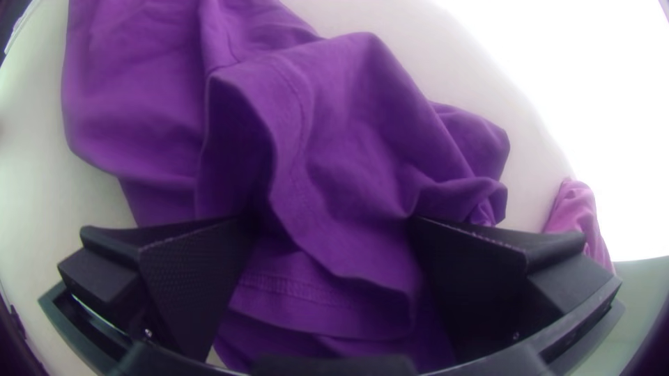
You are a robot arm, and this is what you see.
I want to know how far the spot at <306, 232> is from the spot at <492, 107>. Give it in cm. 16.5 centimetres
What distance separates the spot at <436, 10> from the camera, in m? 0.166 metres
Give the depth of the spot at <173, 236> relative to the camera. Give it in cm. 4.9 centimetres
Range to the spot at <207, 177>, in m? 0.086 metres
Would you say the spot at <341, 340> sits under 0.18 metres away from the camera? yes
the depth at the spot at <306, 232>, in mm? 90 millimetres
